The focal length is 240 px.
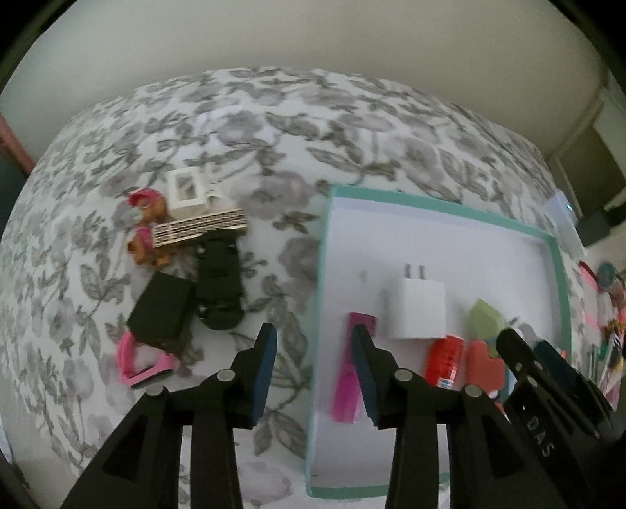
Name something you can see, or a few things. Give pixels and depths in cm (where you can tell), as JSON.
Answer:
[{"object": "translucent purple plastic lighter", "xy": [348, 376], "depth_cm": 15.5}, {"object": "teal-rimmed white cardboard tray", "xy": [322, 311]}, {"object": "floral bedspread", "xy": [274, 118], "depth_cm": 25.0}]

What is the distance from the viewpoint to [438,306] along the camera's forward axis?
15.4 centimetres

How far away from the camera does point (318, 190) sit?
0.709 feet

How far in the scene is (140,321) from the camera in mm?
129

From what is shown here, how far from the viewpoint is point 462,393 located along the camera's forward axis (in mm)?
65

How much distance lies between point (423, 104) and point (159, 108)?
43.4 cm

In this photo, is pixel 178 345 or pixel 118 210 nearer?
pixel 178 345

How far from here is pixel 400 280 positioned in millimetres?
161

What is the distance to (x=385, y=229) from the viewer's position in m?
0.201

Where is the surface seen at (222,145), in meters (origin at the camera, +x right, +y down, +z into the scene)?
(-0.102, -0.141, 0.235)

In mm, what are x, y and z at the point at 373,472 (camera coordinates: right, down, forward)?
(49, 161, 136)

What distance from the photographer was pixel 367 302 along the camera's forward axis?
7.12 inches

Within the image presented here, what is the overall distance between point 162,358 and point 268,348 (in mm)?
112

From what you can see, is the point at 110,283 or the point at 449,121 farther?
the point at 449,121

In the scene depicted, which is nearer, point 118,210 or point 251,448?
point 251,448

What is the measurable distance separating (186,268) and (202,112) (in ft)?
0.779

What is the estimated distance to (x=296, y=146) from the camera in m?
0.234

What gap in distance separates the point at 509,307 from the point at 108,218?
0.453m
